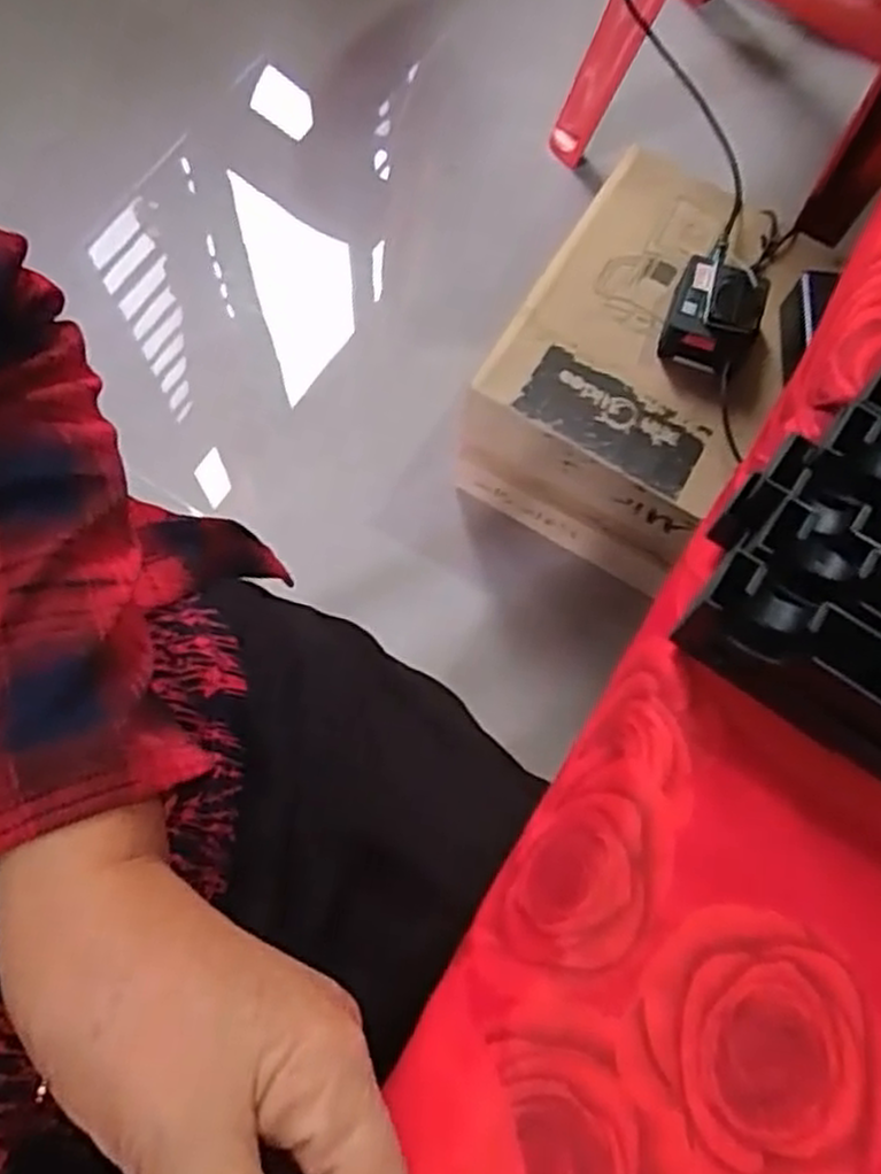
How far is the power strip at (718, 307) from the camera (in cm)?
78.3
